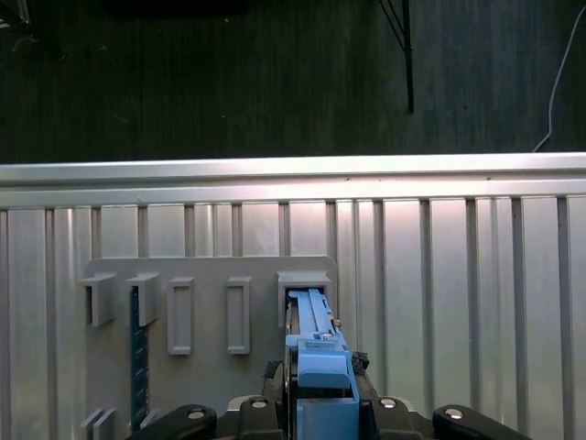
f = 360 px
distance from camera to the holder at (x=211, y=276):
12 inches
range offset the spot at (x=390, y=115) behind the spot at (x=411, y=287):
32 inches
range to the spot at (x=296, y=277):
11 inches
camera-to-spot at (x=493, y=331) distance:
12 inches
distance from the spot at (x=77, y=41) to the holder at (x=211, y=276):
47 inches
the spot at (x=240, y=19) distance from viewpoint:
44 inches
direct distance the spot at (x=240, y=19)–the spot at (x=493, y=331):
45 inches
distance camera to the spot at (x=77, y=41):
44 inches
